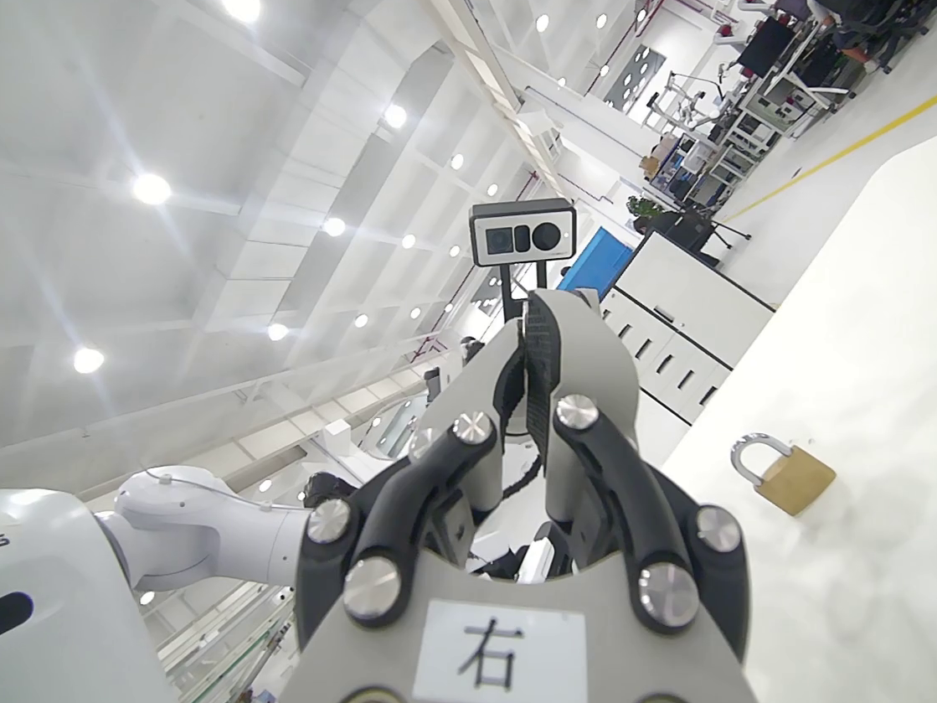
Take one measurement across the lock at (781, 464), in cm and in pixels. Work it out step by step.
Physical size ≈ 4.4 cm
Edge pixels: (761, 495), (795, 445)
Size in pixels = √((795 - 761)² + (495 - 445)²) = 60 px
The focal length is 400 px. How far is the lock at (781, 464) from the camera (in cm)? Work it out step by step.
Distance = focal length × physical size / size in pixels = 400 × 4.4 / 60 = 29.3 cm
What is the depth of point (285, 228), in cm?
396.7
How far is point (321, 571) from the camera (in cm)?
6.3
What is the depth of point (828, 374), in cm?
34.1
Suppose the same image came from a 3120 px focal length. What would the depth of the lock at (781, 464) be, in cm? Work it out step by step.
Distance = focal length × physical size / size in pixels = 3120 × 4.4 / 60 = 228.8 cm
